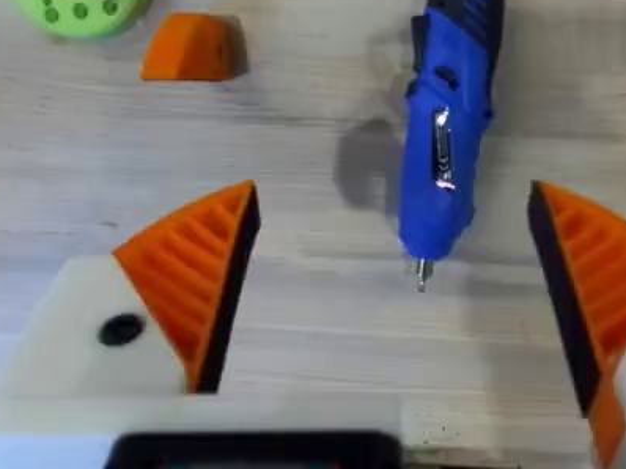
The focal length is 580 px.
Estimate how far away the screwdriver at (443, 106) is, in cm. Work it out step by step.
Physical size: about 5.2 cm
Edges: (408, 104), (493, 111)
Size in the image = sqrt((493 - 408)^2 + (111 - 104)^2) = 85 px
Distance = focal length * physical size / size in the image = 580 * 5.2 / 85 = 35.5 cm
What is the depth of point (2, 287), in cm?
41.3
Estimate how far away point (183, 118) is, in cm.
38.8
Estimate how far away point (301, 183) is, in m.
0.393
